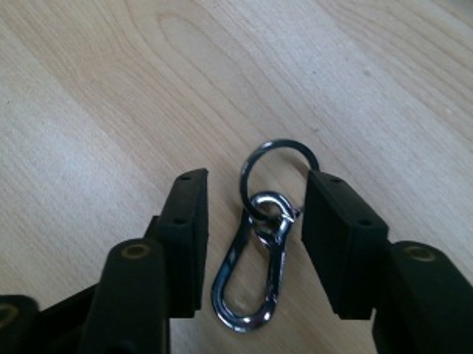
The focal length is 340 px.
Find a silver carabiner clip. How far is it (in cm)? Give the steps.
Position in the image: (243, 323)
Edge pixels: (236, 329), (267, 191)
Size in the image = sqrt((267 - 236)**2 + (329 - 191)**2) = 141 px
Physical size ~ 5.0 cm
Distance from the camera = focal length * physical size / size in the image = 340 * 5.0 / 141 = 12.1 cm
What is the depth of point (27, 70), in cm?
13.1
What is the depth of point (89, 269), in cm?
12.5
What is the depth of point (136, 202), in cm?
12.5
